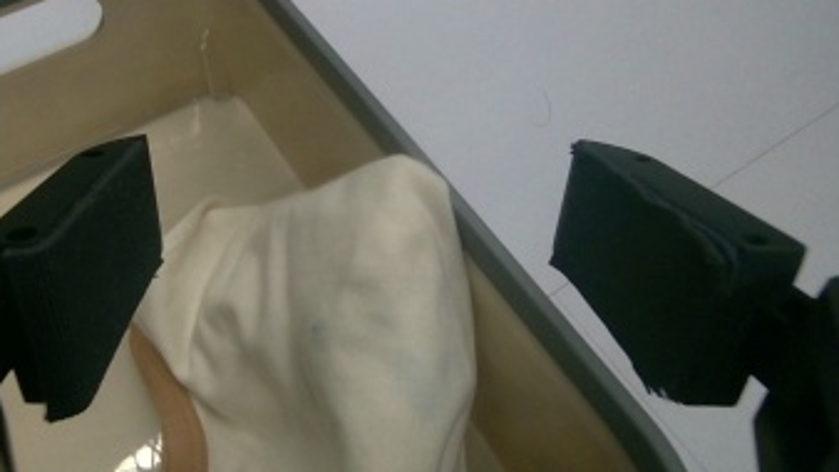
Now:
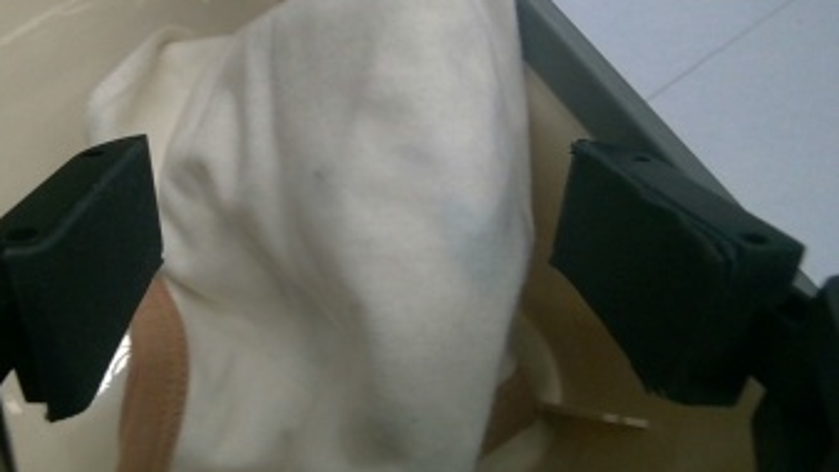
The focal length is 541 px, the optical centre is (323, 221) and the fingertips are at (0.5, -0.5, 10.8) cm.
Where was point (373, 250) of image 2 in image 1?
[349, 385]
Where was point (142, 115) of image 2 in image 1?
[186, 264]
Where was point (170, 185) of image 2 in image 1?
[204, 323]
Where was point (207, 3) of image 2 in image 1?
[244, 180]
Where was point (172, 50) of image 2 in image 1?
[213, 215]
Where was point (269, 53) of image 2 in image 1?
[287, 232]
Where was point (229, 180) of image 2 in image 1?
[251, 324]
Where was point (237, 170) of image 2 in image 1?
[257, 317]
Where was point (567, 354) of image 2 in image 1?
out of view
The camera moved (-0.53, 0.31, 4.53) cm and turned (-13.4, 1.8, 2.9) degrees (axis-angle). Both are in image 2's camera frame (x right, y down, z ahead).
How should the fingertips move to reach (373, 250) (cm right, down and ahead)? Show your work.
In image 1: (349, 385)
Lens distortion: small
Corrected for the turn = (349, 385) rotated by (13.4, -1.8, -2.9) degrees = (336, 253)
Parallax in x = 336 - 373 = -37 px
Pixels from centre = 336 - 323 = 13 px
Depth = (focal length · move right - pixels from centre · move ahead) / parallax = (541 · (-0.53) - 13 · 4.53) / (-37) = (-286.73 - 58.89) / (-37) = -345.62 / (-37) = 9.3 cm
Right of the camera = (x - centre x) · depth / focal length = (373 - 323) · 9.3 / 541 = 0.9 cm
Down from the camera = (y - centre y) · depth / focal length = (250 - 221) · 9.3 / 541 = 0.5 cm
From the fingertips = (right, down, depth) - fingertips = (0.9, 0.5, 9.3) - (0.5, -0.5, 10.8) = (0.4, 1.0, -1.5) cm
Between the fingers? yes
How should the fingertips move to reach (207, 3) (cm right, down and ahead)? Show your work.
In image 1: (244, 180)
Lens distortion: small
Corrected for the turn = (244, 180) rotated by (13.4, -1.8, -2.9) degrees = (217, 52)
Parallax in y = 52 - 3 = 49 px
Pixels from centre = 52 - 221 = -169 px
Depth = (focal length · move down - pixels from centre · move ahead) / parallax = (541 · 0.31 - (-169) · 4.53) / 49 = (167.71 - (-765.57)) / 49 = 933.28 / 49 = 19.0 cm
Right of the camera = (x - centre x) · depth / focal length = (207 - 323) · 19.0 / 541 = -4.1 cm
Down from the camera = (y - centre y) · depth / focal length = (3 - 221) · 19.0 / 541 = -7.7 cm
From the fingertips = (right, down, depth) - fingertips = (-4.1, -7.7, 19.0) - (0.5, -0.5, 10.8) = (-4.6, -7.2, 8.2) cm
Between the fingers? no
